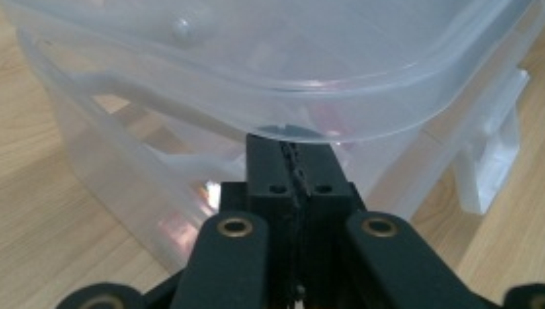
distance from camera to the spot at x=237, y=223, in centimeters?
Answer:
7.6 centimeters.
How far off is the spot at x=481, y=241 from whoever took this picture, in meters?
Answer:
0.295 meters.
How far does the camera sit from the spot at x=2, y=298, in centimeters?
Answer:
20.7 centimeters.
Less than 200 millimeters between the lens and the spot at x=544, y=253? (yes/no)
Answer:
No.
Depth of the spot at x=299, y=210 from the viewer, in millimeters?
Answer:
84 millimeters.
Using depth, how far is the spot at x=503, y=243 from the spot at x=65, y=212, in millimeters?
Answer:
281 millimeters.
